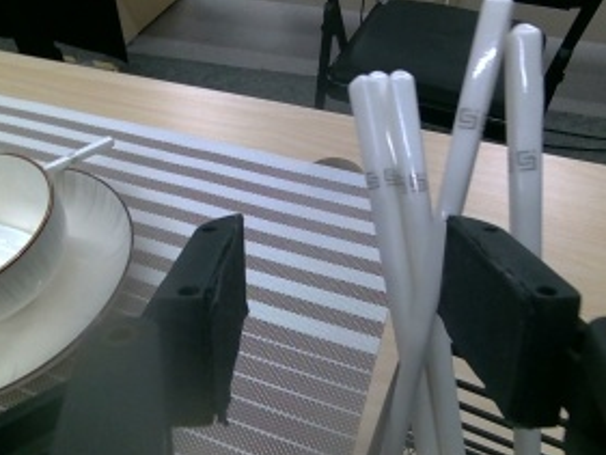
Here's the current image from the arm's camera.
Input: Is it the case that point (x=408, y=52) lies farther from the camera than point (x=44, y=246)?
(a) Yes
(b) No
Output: a
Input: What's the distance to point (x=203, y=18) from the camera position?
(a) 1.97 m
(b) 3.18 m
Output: a
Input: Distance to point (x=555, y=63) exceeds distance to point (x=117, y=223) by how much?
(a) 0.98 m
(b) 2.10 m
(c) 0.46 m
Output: c
